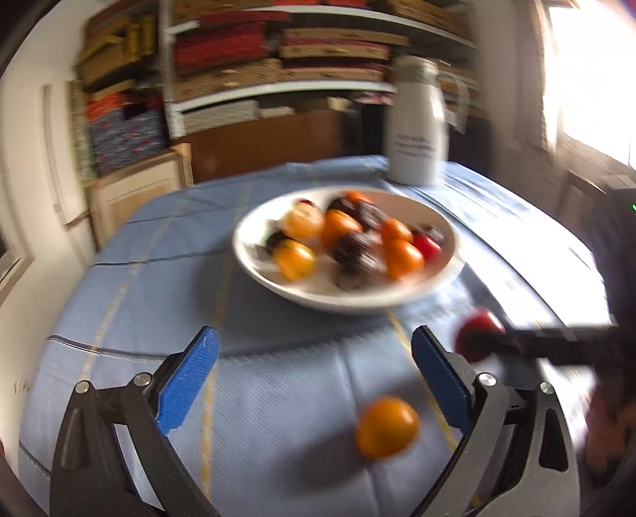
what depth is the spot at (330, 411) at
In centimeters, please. Roughly 14.1 centimeters.
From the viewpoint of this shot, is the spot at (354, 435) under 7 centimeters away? No
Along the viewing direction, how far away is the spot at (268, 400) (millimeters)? Maybe 150 millimeters.
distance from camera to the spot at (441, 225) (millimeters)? Depth: 278 millimeters.
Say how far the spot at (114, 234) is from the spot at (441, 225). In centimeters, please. roughly 60.4 centimeters
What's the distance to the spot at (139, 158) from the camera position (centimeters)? Looks like 101.9 centimeters.
